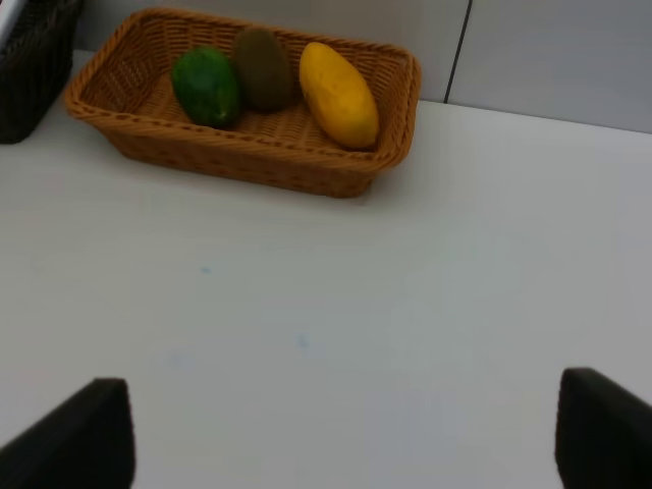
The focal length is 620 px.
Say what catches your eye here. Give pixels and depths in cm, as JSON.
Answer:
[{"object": "tan basket", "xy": [336, 173], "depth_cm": 52.6}]

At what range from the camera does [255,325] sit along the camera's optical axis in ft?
1.52

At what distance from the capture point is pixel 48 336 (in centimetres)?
44.2

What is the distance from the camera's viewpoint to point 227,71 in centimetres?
58.8

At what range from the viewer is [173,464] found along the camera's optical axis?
387 millimetres

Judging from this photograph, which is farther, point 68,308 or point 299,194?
point 299,194

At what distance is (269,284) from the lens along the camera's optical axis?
49.1 centimetres

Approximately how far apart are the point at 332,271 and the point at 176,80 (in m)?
0.24

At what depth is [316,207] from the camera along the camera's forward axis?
0.56 m

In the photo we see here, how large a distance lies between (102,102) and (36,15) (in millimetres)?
162

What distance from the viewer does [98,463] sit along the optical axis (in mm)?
106

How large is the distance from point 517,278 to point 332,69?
256mm

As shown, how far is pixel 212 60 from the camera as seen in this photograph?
584 mm

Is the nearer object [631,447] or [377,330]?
[631,447]

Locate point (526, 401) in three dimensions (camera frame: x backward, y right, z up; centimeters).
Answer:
(-43.8, 13.8, -10.9)

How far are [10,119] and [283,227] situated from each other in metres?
0.26

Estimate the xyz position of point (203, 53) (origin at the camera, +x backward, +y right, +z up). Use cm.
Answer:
(-58.9, -11.8, 18.2)
